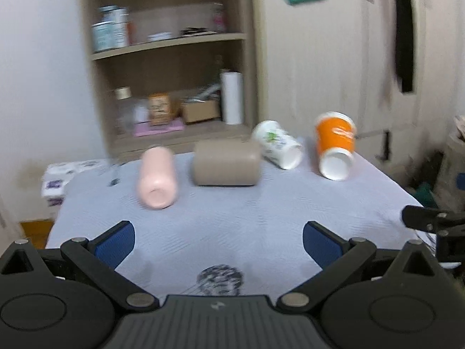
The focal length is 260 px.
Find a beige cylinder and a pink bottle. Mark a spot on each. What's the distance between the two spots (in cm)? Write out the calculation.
Beige cylinder: at (225, 161), depth ≈ 40.4 cm
Pink bottle: at (156, 177), depth ≈ 37.6 cm
Difference in the image plane ≈ 10.3 cm
Depth difference = 40.4 − 37.6 = 2.8 cm
Total distance = √(difference in the image plane² + depth difference²) = √(10.3² + 2.8²) = 10.7 cm
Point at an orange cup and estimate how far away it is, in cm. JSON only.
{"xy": [335, 128], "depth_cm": 45.4}
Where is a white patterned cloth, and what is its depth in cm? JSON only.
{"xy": [221, 241], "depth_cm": 32.6}
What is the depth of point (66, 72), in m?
0.974
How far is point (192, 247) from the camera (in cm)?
31.9
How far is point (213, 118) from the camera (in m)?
0.955
